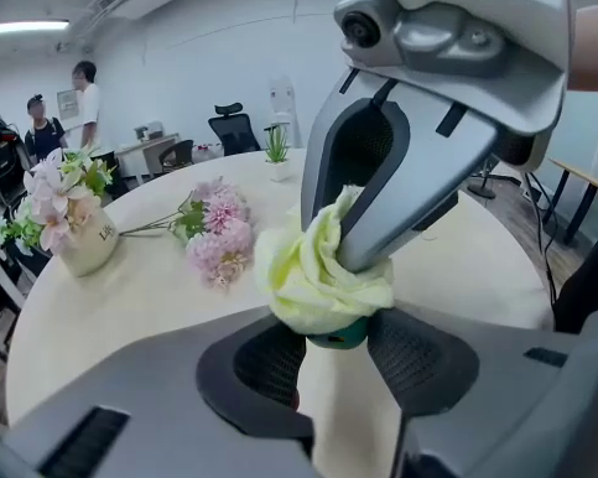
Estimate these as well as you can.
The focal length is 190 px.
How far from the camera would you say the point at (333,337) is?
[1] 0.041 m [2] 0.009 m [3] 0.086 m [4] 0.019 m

[3] 0.086 m

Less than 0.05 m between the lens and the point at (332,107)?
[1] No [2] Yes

[1] No

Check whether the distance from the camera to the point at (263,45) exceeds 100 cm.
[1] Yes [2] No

[1] Yes

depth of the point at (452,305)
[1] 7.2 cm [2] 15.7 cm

[2] 15.7 cm

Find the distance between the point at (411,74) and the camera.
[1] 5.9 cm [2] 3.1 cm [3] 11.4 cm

[1] 5.9 cm

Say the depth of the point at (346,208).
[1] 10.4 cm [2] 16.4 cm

[1] 10.4 cm

